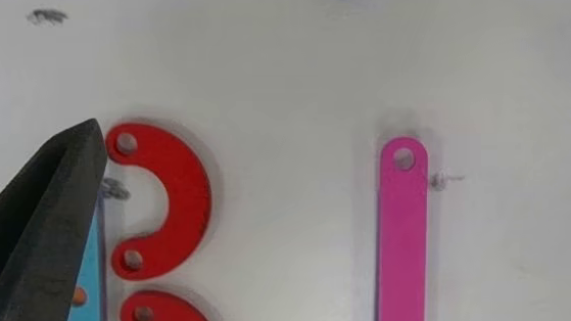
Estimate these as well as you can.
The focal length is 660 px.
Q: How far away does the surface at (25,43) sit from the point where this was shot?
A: 11.3 in.
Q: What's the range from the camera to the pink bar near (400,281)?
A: 11.1 in.
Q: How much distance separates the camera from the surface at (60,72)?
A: 11.3 in.
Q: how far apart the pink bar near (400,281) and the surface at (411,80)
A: 3.4 in.
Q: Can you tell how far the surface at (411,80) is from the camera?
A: 11.2 in.
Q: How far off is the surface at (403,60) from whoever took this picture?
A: 11.2 in.
